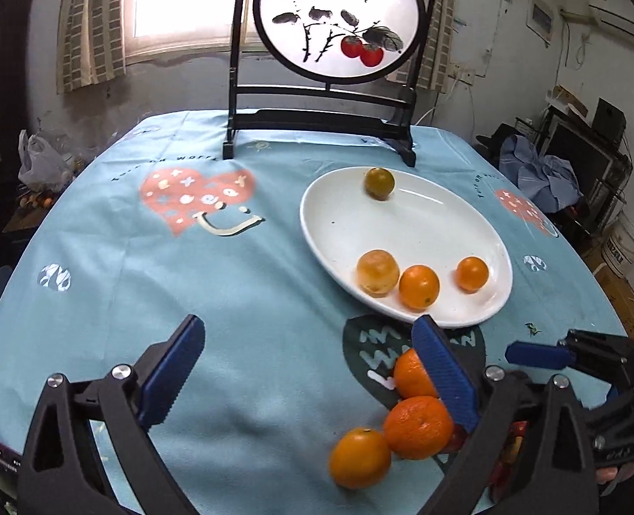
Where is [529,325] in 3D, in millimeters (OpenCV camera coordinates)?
(245, 83, 232)

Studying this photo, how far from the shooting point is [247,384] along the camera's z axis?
17.0 centimetres

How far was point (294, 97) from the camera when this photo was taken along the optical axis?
0.93 metres

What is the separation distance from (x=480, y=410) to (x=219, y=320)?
19.0 cm

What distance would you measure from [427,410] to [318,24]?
530mm

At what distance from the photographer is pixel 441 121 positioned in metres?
1.08

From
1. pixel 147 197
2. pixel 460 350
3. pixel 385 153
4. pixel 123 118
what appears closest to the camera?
pixel 460 350

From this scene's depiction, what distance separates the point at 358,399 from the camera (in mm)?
175

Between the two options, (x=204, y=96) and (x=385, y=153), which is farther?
(x=204, y=96)

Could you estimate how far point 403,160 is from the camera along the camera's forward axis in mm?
497

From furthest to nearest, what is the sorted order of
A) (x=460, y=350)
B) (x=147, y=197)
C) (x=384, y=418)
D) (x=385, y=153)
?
(x=385, y=153) → (x=147, y=197) → (x=384, y=418) → (x=460, y=350)

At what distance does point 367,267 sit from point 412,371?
0.304 feet

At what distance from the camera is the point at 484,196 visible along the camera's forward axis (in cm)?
42.1

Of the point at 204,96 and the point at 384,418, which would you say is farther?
the point at 204,96

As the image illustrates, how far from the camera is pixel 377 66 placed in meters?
0.38

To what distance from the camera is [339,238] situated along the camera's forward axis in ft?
0.94

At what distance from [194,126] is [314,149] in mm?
276

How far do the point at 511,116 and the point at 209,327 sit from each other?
1729 mm

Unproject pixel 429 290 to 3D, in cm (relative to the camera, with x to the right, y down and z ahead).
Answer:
(9.4, 2.8, 21.1)

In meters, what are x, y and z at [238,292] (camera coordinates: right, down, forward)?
(-0.067, 0.030, 0.223)

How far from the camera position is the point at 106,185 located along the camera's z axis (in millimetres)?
277

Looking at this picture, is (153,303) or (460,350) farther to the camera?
(153,303)

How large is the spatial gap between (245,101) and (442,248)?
94.7cm
